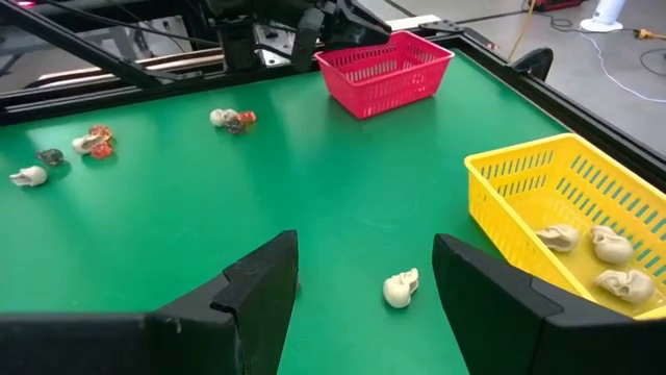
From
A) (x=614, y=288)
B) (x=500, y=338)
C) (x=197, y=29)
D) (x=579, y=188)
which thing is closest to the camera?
(x=500, y=338)

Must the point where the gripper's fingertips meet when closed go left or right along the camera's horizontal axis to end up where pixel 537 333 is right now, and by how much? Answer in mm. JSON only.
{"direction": "right", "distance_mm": 24}

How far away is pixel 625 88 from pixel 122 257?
273.4 centimetres

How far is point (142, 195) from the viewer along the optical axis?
0.356 m

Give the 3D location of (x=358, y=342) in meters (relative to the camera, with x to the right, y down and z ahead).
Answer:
(0.015, 0.104, 0.230)

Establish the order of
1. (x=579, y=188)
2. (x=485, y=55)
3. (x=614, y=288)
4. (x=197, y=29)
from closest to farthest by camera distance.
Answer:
(x=614, y=288) → (x=579, y=188) → (x=485, y=55) → (x=197, y=29)

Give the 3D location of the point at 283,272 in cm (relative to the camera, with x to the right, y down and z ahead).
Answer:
(-1.4, 2.1, 8.7)

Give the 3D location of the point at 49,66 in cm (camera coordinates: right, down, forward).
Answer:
(-223.3, -95.1, 260.2)

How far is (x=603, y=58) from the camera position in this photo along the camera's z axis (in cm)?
236.0

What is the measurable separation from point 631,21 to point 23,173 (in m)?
3.902

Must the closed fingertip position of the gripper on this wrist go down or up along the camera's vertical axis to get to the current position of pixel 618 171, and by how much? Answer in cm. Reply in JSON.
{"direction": "up", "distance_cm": 3.2}

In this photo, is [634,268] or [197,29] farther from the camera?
[197,29]

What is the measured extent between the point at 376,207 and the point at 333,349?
139 millimetres

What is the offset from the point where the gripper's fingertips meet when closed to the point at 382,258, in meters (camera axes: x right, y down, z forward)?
(0.027, 0.040, 0.174)

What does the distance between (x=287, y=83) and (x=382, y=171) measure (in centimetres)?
24.5

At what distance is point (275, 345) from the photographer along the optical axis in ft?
0.270

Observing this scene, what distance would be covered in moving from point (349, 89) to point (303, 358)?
0.299m

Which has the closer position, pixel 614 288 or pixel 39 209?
pixel 614 288

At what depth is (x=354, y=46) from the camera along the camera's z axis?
0.414 m

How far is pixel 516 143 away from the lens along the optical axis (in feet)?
1.277

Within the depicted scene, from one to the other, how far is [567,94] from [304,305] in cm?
242.2

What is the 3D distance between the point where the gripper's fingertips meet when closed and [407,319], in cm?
15.8

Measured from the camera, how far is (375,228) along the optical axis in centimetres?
30.8

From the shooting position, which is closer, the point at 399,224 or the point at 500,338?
the point at 500,338

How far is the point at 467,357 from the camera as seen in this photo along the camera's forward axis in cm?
8.4

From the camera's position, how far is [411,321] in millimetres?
240

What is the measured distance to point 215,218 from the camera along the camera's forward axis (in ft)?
1.072
